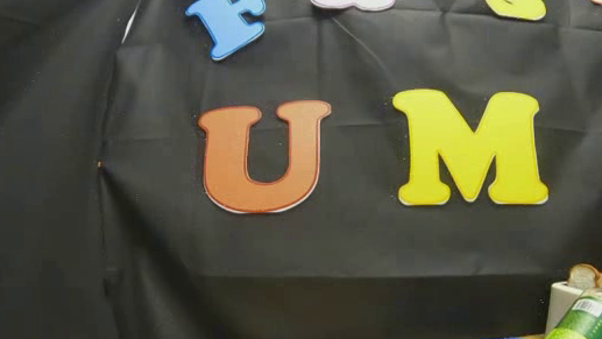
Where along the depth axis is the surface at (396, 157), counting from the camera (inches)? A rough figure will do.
30 in

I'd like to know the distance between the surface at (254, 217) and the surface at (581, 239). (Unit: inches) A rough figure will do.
29 in

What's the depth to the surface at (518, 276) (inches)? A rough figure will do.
25 in

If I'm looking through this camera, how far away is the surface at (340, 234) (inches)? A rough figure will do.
29 in

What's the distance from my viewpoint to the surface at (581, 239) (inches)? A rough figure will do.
25 in

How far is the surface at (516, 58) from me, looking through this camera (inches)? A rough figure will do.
31 in

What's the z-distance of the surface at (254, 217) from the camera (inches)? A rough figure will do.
31 in

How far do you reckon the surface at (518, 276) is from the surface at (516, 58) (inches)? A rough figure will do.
23 in

